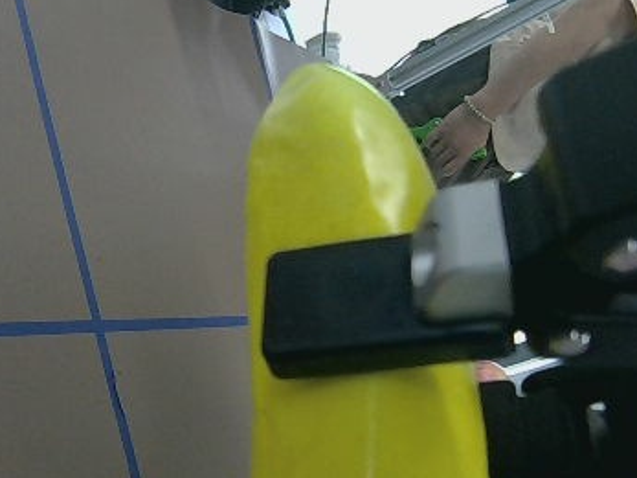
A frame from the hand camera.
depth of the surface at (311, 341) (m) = 0.134
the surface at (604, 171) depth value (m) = 0.119
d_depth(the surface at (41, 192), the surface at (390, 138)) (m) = 0.471
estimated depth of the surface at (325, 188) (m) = 0.165
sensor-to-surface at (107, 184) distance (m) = 0.719
